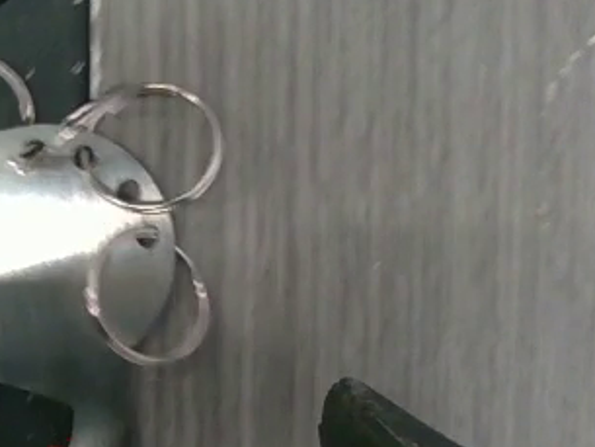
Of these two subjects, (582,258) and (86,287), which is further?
(582,258)

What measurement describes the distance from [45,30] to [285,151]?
0.155 ft

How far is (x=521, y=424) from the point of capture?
0.17m

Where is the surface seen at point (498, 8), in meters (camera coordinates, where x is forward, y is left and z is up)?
(0.163, -0.035, 0.038)

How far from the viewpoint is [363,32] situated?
6.22 inches

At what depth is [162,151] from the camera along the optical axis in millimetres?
151

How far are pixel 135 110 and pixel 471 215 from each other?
0.06 meters

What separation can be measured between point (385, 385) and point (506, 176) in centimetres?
4.4

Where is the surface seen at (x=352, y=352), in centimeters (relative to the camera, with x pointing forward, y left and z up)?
(15.8, -1.0, -2.4)

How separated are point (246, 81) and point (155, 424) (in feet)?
0.21

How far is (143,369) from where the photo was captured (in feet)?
0.49

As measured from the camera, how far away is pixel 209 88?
0.15m

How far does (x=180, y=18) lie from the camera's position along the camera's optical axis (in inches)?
5.94

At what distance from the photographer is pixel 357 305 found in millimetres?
159

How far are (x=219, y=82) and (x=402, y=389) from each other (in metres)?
0.07

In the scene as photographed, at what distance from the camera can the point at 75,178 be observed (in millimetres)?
146

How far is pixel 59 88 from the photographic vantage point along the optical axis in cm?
14.5

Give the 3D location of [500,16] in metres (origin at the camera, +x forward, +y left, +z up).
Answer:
(0.163, -0.035, 0.037)

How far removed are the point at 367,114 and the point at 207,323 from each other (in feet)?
0.15
